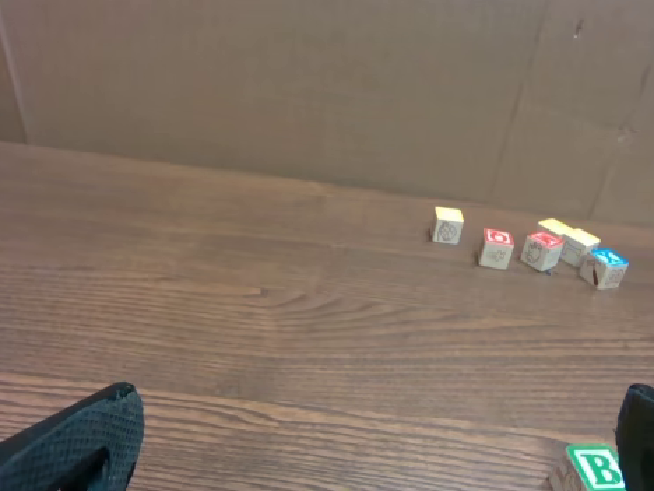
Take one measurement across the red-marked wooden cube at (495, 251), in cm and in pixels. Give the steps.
Real size ≈ 4.0 cm
Endpoints: (493, 268), (500, 230)
Size in the image = √((500 - 493)² + (268 - 230)²) = 39 px
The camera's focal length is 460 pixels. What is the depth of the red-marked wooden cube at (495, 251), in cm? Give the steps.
Depth = focal length × real size / size in the image = 460 × 4.0 / 39 = 47.2 cm
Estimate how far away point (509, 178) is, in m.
0.619
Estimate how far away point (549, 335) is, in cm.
39.3
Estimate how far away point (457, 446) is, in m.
0.284
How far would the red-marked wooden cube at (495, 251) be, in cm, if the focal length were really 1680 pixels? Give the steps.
Depth = focal length × real size / size in the image = 1680 × 4.0 / 39 = 172.3 cm
